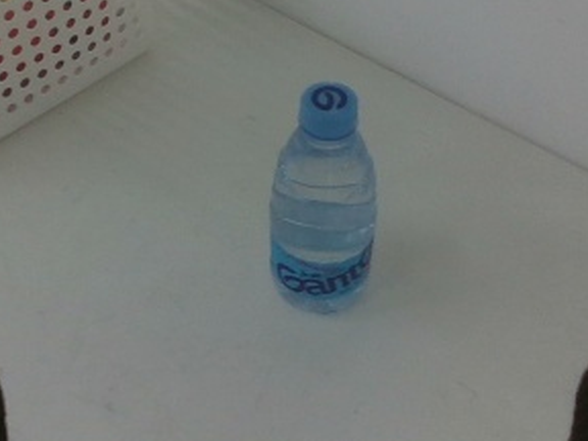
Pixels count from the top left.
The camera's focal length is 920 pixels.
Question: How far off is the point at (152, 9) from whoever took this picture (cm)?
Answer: 79.5

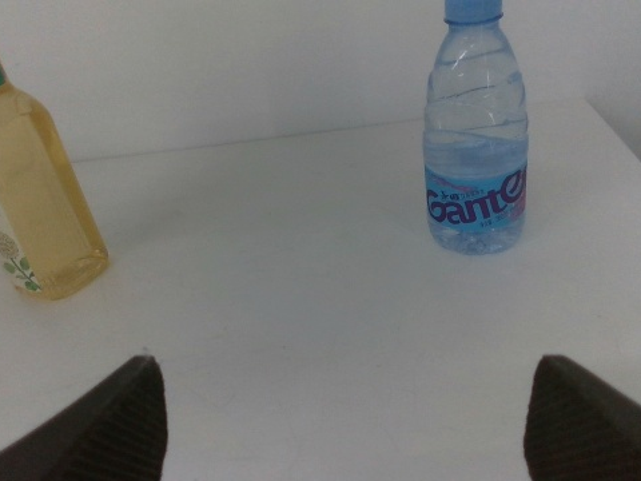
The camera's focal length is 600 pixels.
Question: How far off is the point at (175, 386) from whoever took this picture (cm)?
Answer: 33.9

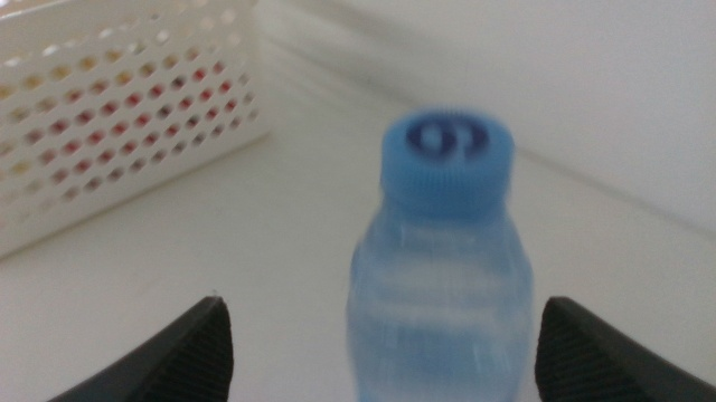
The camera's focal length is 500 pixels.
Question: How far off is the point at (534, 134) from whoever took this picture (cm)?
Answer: 35.0

